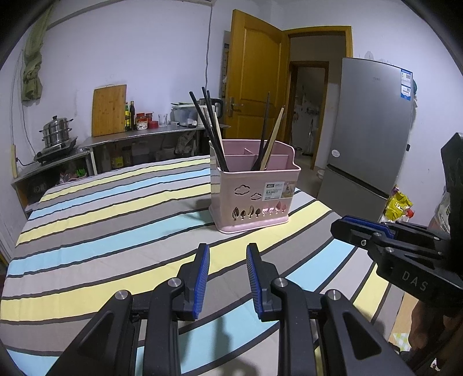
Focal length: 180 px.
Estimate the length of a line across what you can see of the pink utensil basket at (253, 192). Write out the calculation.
Physical span ≈ 17.2 cm
Edges: (255, 139), (255, 228)
Span in pixels = 228 − 139 = 89 px
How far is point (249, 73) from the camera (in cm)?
134.4
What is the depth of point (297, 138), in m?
3.506
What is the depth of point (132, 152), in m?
1.330
